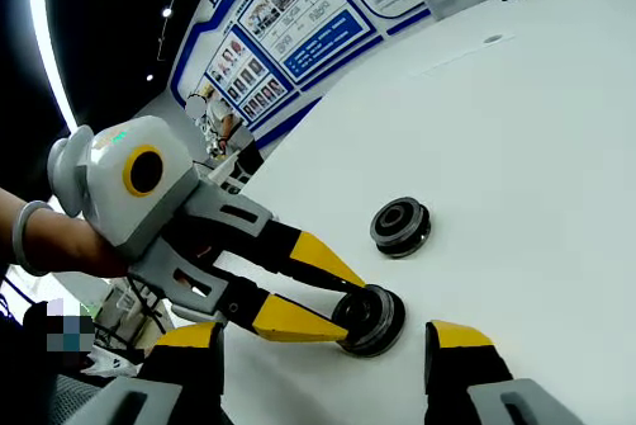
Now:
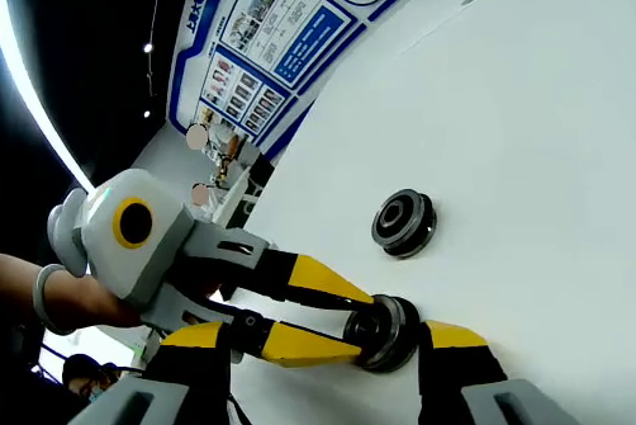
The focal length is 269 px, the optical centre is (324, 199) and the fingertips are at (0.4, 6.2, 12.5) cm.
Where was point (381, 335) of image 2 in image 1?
[370, 321]
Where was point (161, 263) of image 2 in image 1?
[161, 216]
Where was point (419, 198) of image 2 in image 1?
[419, 207]
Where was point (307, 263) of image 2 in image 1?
[309, 240]
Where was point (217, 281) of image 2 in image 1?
[214, 244]
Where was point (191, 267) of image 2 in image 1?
[189, 226]
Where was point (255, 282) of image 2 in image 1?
[254, 251]
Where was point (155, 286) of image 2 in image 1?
[150, 239]
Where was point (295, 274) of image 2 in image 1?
[297, 249]
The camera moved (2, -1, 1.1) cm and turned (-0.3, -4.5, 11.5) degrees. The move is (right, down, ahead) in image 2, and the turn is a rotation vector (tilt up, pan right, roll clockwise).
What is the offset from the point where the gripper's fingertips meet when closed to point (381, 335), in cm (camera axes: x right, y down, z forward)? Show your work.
In image 1: (370, 321)
Lens distortion: noticeable, but triangulation still works here
Corrected for the turn = (370, 321) rotated by (0.3, 4.5, -11.5) degrees = (416, 308)
Shift in x = 416 - 381 = 35 px
Pixels from centre = 416 - 324 = 92 px
Depth = (focal length · move right - pixels from centre · move ahead) / shift = (269 · 2 - 92 · 1.1) / 35 = (538 - 101.2) / 35 = 436.8 / 35 = 12.5 cm
Right of the camera ≈ 3.0 cm
Down from the camera ≈ 7.1 cm
Offset = (right, down, depth) - fingertips = (3.0, 7.1, 12.5) - (0.4, 6.2, 12.5) = (2.6, 0.9, 0.0) cm
Is that point where the fingertips would close? maybe
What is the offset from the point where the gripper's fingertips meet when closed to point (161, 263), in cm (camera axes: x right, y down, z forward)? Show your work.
In image 1: (161, 216)
Lens distortion: too large to triangulate
Depth ≈ 14.0 cm
Right of the camera ≈ -10.0 cm
Down from the camera ≈ 3.9 cm
Offset = (right, down, depth) - fingertips = (-10.0, 3.9, 14.0) - (0.4, 6.2, 12.5) = (-10.4, -2.3, 1.5) cm
Is that point where the fingertips would close? no
